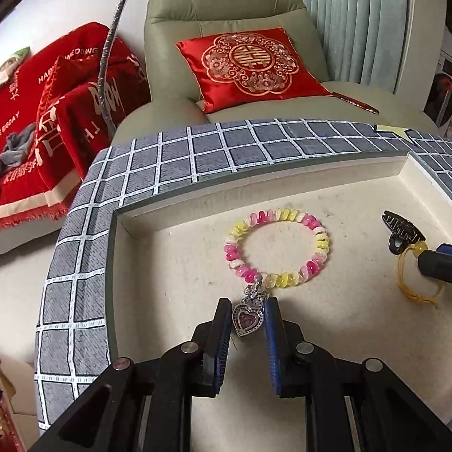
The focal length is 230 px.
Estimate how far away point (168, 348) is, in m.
0.118
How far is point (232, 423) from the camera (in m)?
0.095
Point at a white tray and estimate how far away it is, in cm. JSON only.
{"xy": [168, 280], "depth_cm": 14.4}
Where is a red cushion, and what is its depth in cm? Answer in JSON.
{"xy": [247, 66], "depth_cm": 51.9}
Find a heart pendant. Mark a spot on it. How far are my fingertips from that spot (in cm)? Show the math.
Where the fingertips would meet: at (248, 305), depth ~ 13.1 cm
Heart pendant: at (247, 317), depth ~ 12.7 cm
Ahead = object depth - fingertip depth = 12.7 - 13.1 = -0.4 cm
Right of the fingertips ~ -0.1 cm
Down from the fingertips ~ 0.6 cm
Straight-line distance = sqrt(ahead**2 + right**2 + down**2) = sqrt((-0.4)**2 + (-0.1)**2 + 0.6**2) = 0.7 cm
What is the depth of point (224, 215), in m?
0.173
